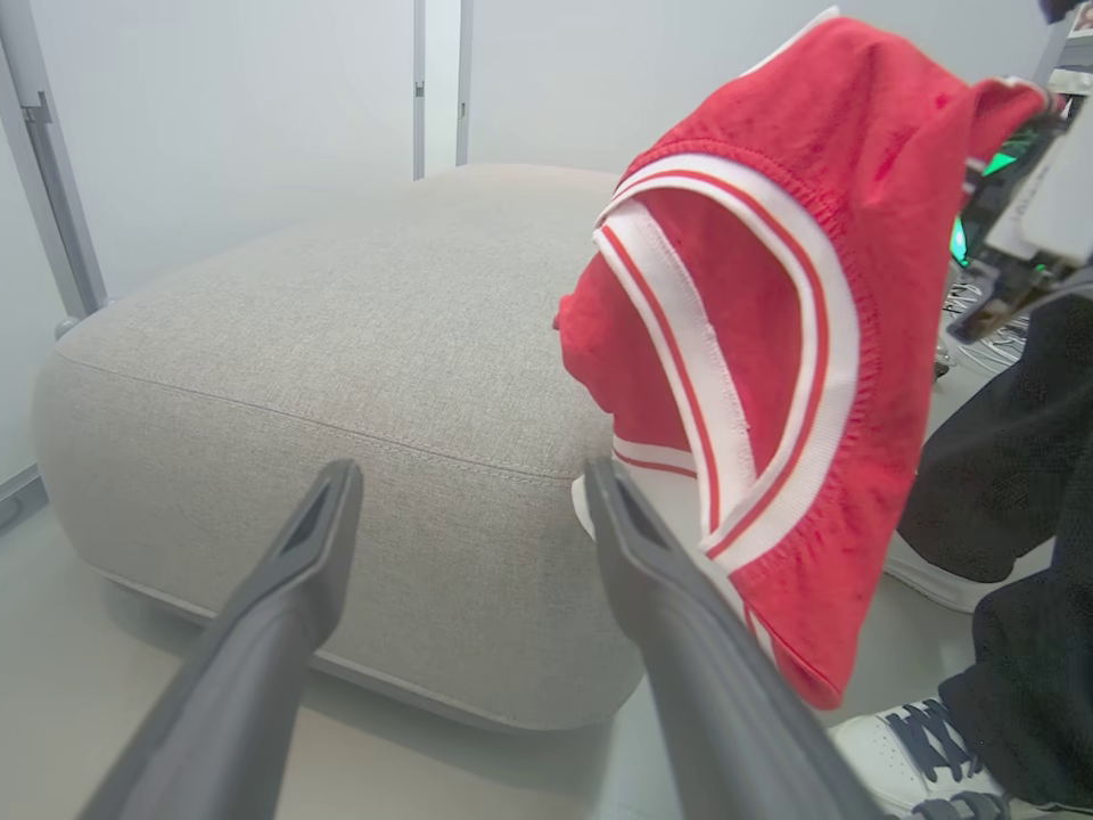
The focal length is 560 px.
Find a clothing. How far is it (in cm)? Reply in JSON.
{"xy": [748, 314], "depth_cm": 19.2}
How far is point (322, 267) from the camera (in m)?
0.522
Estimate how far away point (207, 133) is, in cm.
85.9
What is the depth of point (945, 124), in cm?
14.2
